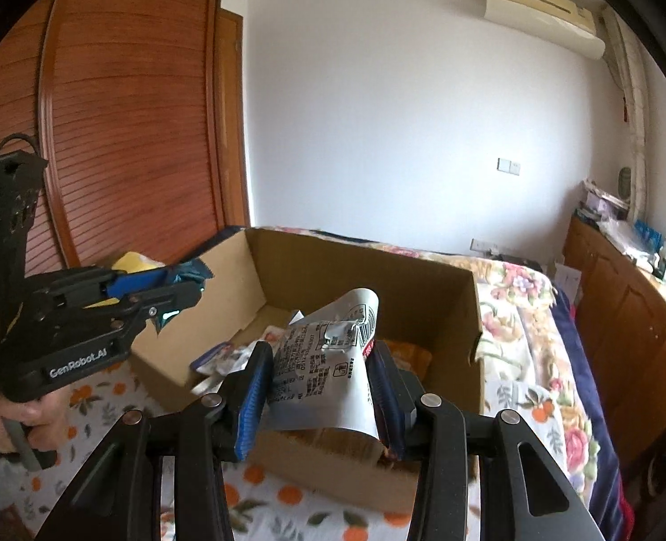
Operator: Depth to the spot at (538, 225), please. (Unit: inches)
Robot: 60.5 in
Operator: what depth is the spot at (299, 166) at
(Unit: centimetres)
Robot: 195.7 cm
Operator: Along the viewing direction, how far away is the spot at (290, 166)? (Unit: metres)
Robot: 1.977 m
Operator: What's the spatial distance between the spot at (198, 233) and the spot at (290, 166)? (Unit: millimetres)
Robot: 1171 mm
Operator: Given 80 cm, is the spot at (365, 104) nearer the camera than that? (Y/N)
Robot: N
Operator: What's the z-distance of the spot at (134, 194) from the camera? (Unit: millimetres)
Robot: 685 mm
